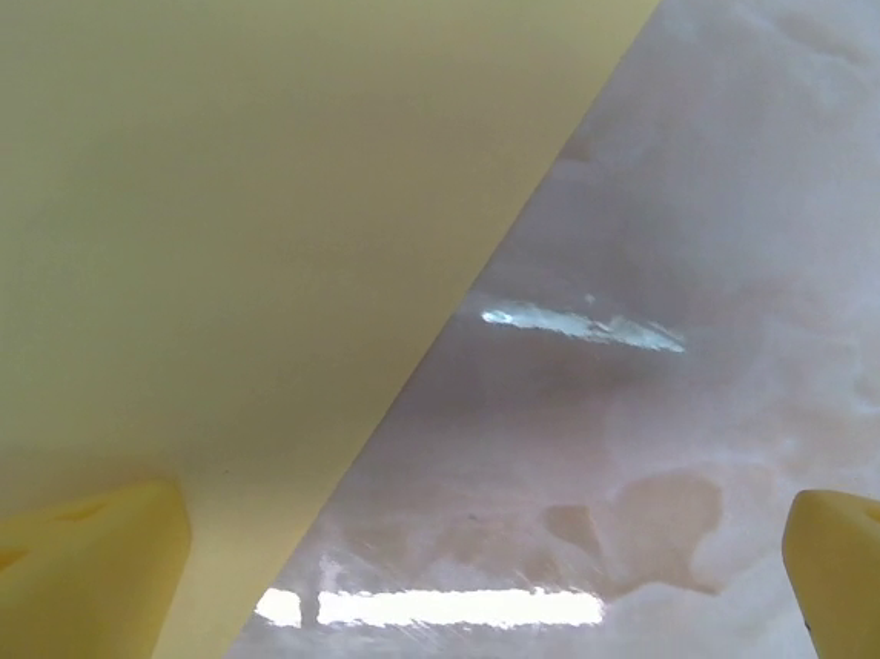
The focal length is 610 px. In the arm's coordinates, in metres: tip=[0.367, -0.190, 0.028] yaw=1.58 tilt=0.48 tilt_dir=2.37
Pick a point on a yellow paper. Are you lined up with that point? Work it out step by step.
Yellow paper: at (278, 132)
Going straight down, the gripper lands at: (458, 480)
Offset right in the image ≈ -0.028 m
Offset up in the image ≈ 0.058 m
Image right, in the arm's axes = (cos(yaw), sin(yaw)) = (cos(1.58), sin(1.58)) = (-0.009, 1.000)
Image up, in the arm's axes = (-sin(yaw), cos(yaw)) = (-1.000, -0.009)
Move = offset right · image right + offset up · image up = -0.028 · (-0.009, 1.000) + 0.058 · (-1.000, -0.009) = (-0.058, -0.029) m
New position = tip + move = (0.367, -0.190) + (-0.058, -0.029) = (0.309, -0.219) m
Length of the move = √((-0.058)² + (-0.029)²) = 0.065 m
Lined up (within 0.02 m)? 0.065 ≥ 0.02, so no
